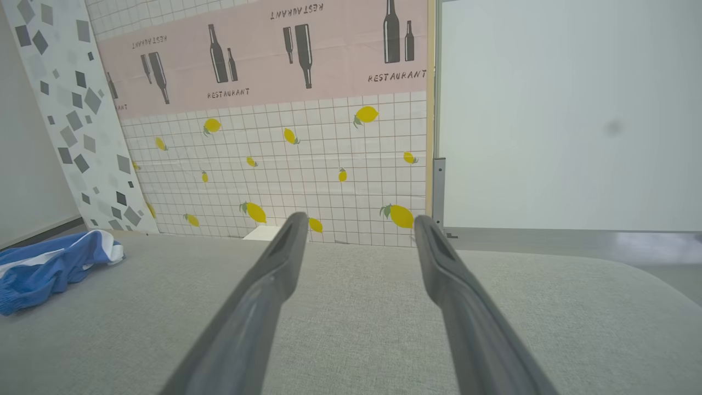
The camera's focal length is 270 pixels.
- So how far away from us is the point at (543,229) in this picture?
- about 102.1 cm
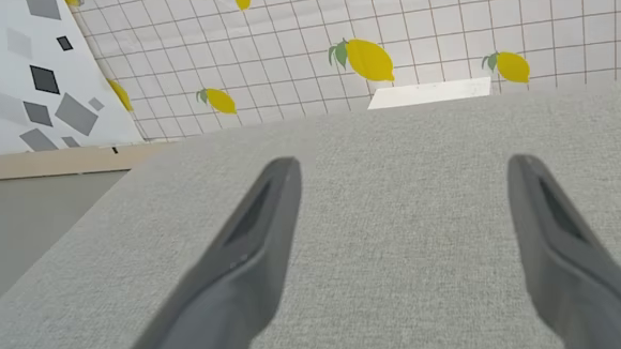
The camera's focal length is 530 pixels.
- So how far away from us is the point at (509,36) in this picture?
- about 86.6 cm
